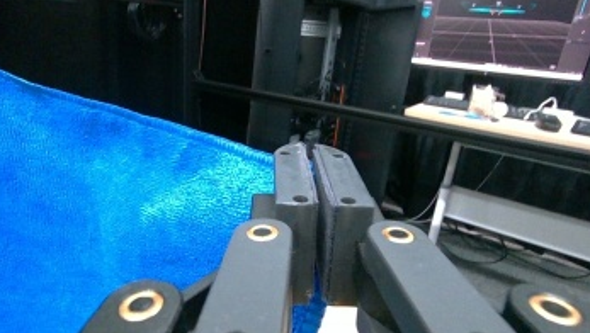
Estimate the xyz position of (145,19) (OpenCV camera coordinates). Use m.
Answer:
(-0.571, -0.562, 1.374)

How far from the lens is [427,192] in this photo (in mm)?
2047

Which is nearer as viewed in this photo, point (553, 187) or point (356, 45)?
point (553, 187)

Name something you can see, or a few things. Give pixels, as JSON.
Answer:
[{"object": "cloth", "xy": [72, 240]}]

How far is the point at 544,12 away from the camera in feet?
4.367

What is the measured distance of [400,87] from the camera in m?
1.546

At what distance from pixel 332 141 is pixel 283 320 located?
2178 mm

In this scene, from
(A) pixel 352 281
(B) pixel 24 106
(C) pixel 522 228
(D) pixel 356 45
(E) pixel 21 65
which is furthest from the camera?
(D) pixel 356 45

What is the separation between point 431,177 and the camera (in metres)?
2.018

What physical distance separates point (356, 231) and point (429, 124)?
1.070m

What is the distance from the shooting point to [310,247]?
84 mm

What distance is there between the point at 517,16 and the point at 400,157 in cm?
90.0

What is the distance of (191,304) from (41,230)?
7.48 inches

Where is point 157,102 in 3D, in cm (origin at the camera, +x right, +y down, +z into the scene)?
(-58.9, -27.3, 154.9)

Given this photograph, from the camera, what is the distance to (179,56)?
155.9 centimetres

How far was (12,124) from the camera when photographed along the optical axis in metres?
0.211

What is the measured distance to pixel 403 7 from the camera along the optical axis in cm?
158.5

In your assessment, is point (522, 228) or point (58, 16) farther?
point (522, 228)
